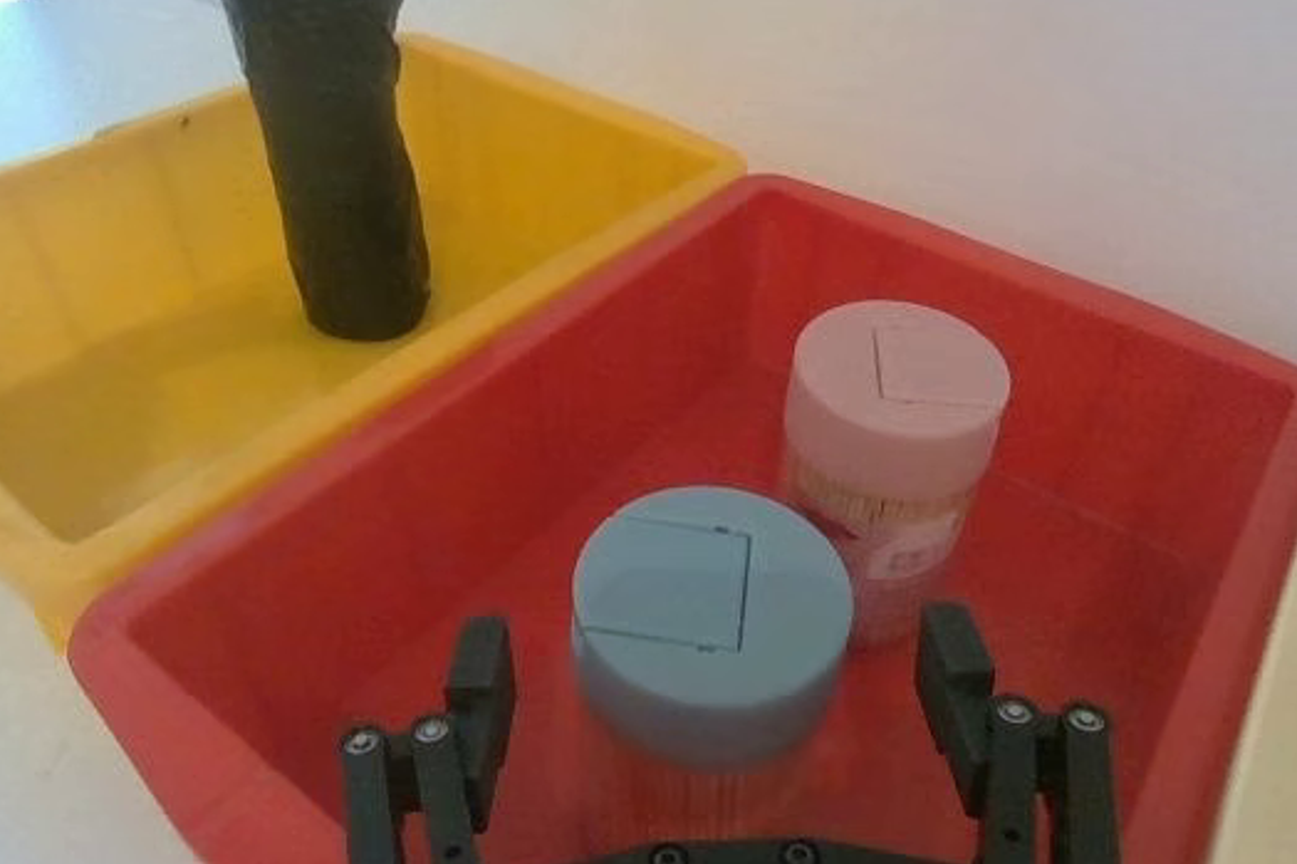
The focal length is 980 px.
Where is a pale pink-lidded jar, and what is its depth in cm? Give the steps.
Location: (897, 382)
Edges: (787, 445), (968, 498)
Apparent size = sqrt((968 - 787)^2 + (498 - 445)^2) = 189 px
Real size: about 4.5 cm
Depth = focal length * real size / apparent size = 980 * 4.5 / 189 = 23.3 cm
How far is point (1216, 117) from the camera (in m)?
0.30
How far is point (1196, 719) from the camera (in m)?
0.18
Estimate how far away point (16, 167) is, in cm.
32.0
